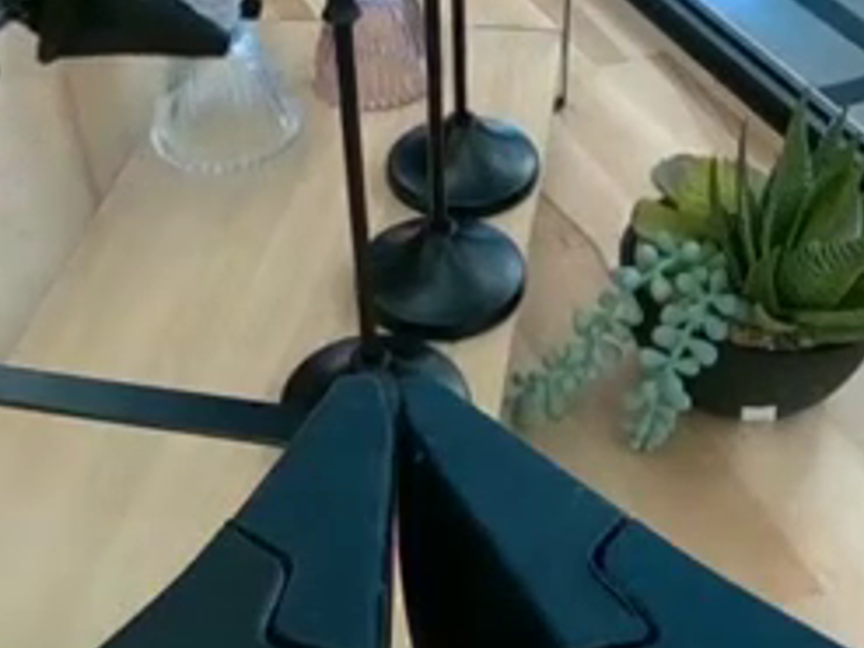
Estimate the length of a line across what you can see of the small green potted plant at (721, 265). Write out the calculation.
Real size ≈ 10.8 cm
Edge pixels: (681, 155), (775, 415)
Size in pixels = √((775 - 681)² + (415 - 155)²) = 276 px
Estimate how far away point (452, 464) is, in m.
0.086
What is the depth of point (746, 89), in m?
0.618
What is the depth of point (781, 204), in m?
0.396
